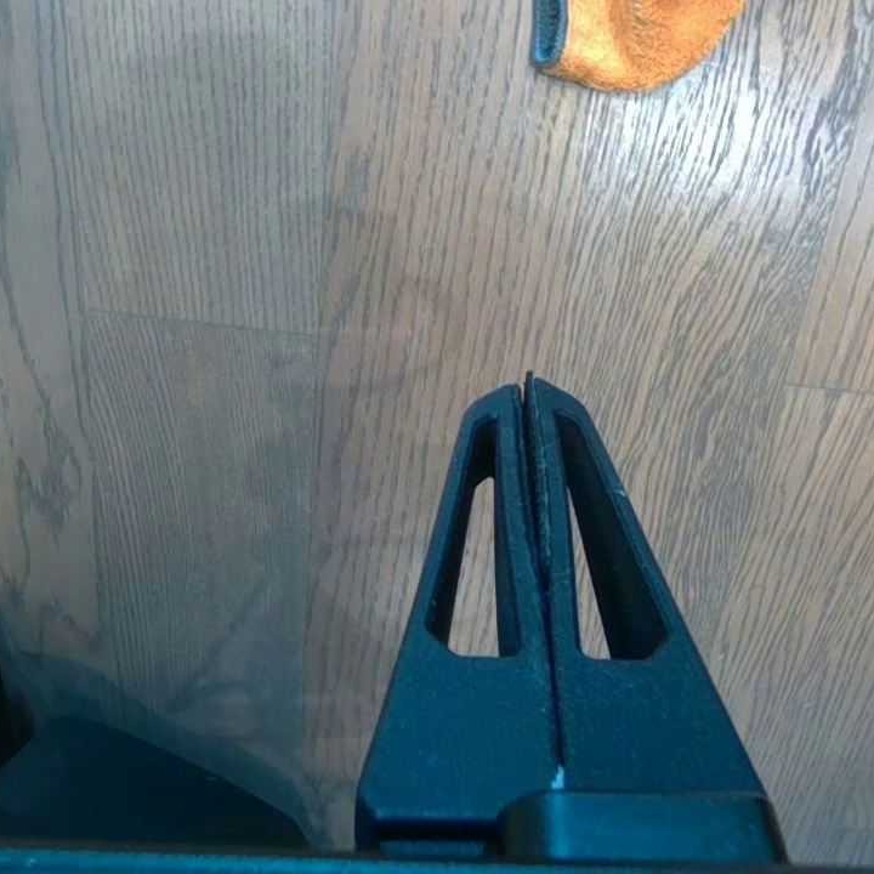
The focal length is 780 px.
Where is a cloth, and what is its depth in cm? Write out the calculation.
Pixel: (634, 43)
Edge pixels: (532, 46), (716, 46)
Size in the image = 716 − 532 = 184 px
True size ≈ 8.4 cm
Distance = focal length × true size ÷ size in the image = 780 × 8.4 ÷ 184 = 35.6 cm
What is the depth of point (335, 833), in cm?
55.7
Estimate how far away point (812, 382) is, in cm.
43.0
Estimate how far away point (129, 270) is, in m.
0.411
